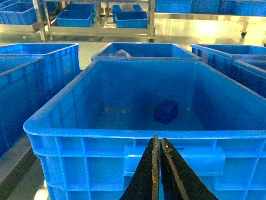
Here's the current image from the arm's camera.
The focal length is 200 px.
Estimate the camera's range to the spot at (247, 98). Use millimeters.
327 millimeters.

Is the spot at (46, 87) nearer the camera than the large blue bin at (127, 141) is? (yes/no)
No.

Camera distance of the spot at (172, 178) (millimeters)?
72 millimeters.

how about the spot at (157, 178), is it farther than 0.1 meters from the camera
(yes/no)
No.

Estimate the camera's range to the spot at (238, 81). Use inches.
22.8 inches.

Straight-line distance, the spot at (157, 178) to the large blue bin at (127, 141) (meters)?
0.131 meters.

